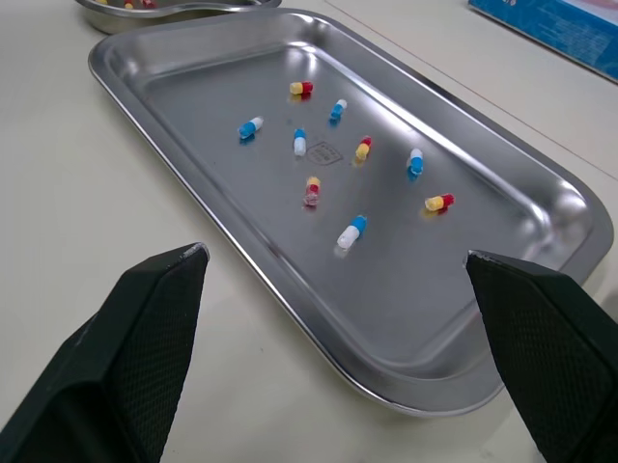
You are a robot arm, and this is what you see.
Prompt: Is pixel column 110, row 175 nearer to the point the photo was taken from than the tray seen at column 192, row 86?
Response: Yes

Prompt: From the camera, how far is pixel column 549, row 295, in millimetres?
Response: 70 mm

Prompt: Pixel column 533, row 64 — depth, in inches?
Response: 16.3 in

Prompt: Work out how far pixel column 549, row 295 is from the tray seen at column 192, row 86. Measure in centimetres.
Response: 28.0 cm

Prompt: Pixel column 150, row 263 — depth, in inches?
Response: 3.1 in

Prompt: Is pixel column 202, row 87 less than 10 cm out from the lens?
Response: No

